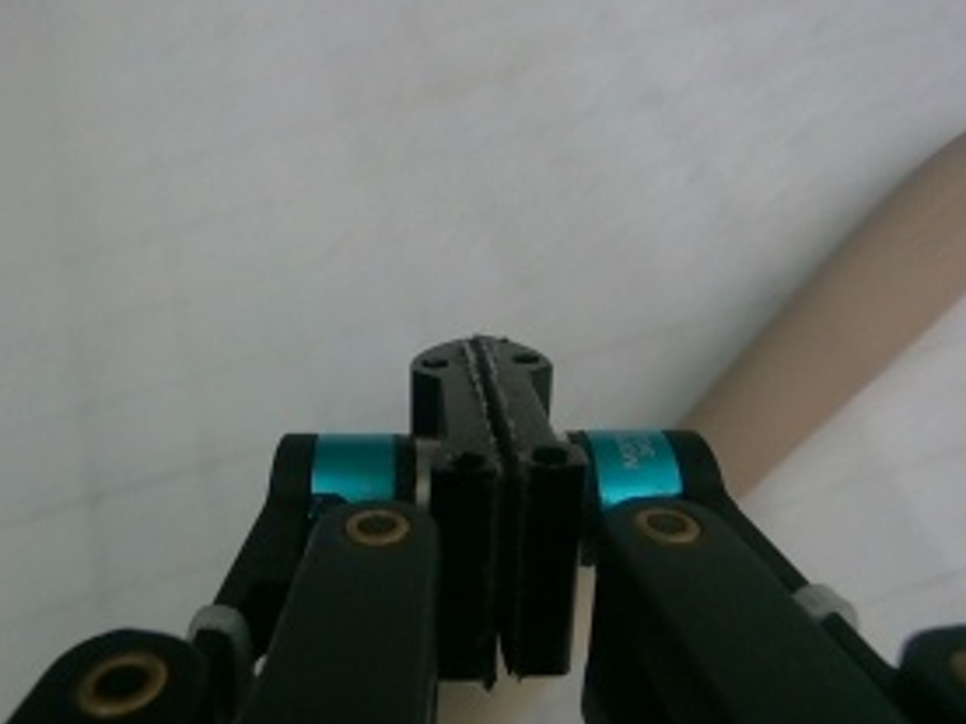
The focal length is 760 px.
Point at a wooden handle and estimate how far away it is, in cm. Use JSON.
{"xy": [964, 204], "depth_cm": 15.5}
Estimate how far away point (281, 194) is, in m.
0.176
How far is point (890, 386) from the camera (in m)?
0.144
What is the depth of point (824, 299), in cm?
14.9
